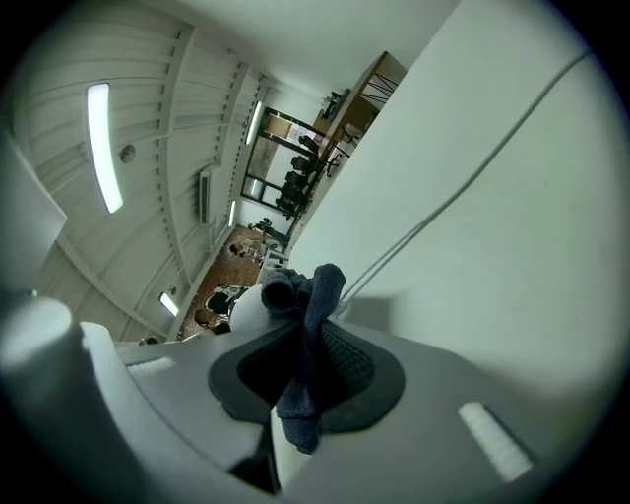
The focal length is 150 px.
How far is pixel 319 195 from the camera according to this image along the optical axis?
12.552 ft

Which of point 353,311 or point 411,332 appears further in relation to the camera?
point 353,311

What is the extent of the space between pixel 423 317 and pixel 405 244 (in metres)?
0.055

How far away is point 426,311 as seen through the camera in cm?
7.0

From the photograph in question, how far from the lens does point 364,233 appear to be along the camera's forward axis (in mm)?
163

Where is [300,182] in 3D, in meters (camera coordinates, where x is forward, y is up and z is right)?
(4.738, 2.189, -0.398)

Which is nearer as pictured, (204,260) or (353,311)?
(353,311)

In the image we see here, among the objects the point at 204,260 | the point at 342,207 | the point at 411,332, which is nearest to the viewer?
the point at 411,332

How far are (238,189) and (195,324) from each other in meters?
4.464

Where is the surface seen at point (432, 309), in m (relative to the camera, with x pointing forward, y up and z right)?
(0.067, -0.034, 0.067)

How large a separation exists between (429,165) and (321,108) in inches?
193.74

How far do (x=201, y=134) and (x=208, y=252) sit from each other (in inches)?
138.64

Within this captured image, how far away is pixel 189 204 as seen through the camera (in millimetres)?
2785

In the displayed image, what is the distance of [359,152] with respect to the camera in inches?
10.78

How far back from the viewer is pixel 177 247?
2.637 m

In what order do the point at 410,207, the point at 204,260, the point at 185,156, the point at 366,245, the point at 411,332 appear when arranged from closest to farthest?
the point at 411,332 < the point at 410,207 < the point at 366,245 < the point at 185,156 < the point at 204,260

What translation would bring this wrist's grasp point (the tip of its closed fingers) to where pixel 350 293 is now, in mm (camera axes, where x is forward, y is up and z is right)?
(37, 7, 45)

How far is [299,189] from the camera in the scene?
4726mm

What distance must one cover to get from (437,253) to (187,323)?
16.819 ft

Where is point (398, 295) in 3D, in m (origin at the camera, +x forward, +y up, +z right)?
(0.093, -0.033, 0.059)

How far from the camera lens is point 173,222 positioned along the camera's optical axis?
7.185ft

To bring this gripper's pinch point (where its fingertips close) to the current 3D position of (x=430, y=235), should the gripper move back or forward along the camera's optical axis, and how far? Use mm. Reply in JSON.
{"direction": "back", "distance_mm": 22}

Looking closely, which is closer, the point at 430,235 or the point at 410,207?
the point at 430,235

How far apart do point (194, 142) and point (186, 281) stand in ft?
11.802

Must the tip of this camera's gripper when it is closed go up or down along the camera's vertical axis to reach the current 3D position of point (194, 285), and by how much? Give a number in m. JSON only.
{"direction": "down", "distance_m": 1.090}

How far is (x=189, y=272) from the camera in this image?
3.577 meters

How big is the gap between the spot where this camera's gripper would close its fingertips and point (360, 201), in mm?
169
